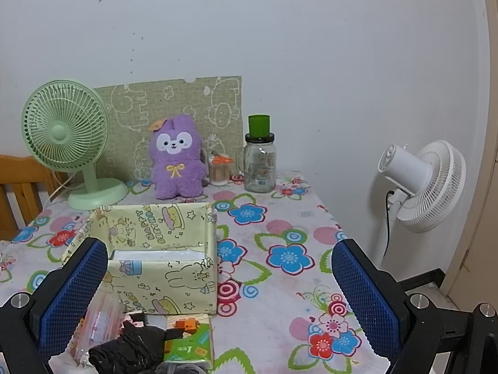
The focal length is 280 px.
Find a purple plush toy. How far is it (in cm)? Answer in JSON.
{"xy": [179, 171], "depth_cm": 67.1}
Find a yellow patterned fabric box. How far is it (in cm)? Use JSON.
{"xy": [161, 247], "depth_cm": 45.4}
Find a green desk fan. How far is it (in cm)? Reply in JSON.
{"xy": [63, 116], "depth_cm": 53.1}
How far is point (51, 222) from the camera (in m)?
0.573
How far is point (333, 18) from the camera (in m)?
0.687
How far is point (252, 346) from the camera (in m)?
0.280
